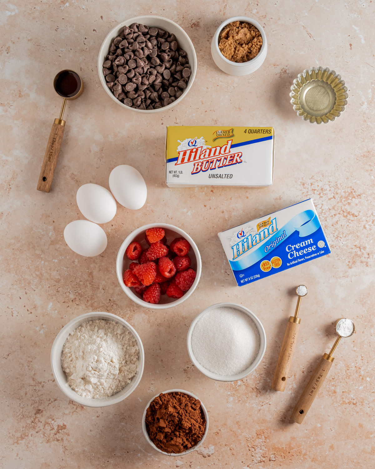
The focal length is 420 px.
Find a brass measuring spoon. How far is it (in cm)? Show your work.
Pixel: (52, 150)
Opposite edges: (43, 191), (71, 70)
Apparent size = sqrt((71 - 43)**2 + (191 - 70)**2) = 124 px
Physical size ~ 15.2 cm
Distance = focal length * physical size / apparent size = 420 * 15.2 / 124 = 51.5 cm
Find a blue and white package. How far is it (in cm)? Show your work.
Pixel: (274, 243)
Opposite edges: (227, 259), (320, 225)
Apparent size = sqrt((320 - 227)**2 + (259 - 225)**2) = 99 px
Physical size ~ 11.4 cm
Distance = focal length * physical size / apparent size = 420 * 11.4 / 99 = 48.4 cm
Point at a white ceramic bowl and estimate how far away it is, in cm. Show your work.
Pixel: (157, 24)
Opposite edges: (97, 63), (193, 46)
Apparent size = sqrt((193 - 97)**2 + (63 - 46)**2) = 97 px
Physical size ~ 11.4 cm
Distance = focal length * physical size / apparent size = 420 * 11.4 / 97 = 49.4 cm
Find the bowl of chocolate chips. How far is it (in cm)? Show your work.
Pixel: (147, 63)
Opposite edges: (98, 71), (196, 55)
Apparent size = sqrt((196 - 98)**2 + (71 - 55)**2) = 99 px
Physical size ~ 11.6 cm
Distance = focal length * physical size / apparent size = 420 * 11.6 / 99 = 49.2 cm
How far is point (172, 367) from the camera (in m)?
0.515
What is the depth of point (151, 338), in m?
0.515
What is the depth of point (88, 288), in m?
0.519
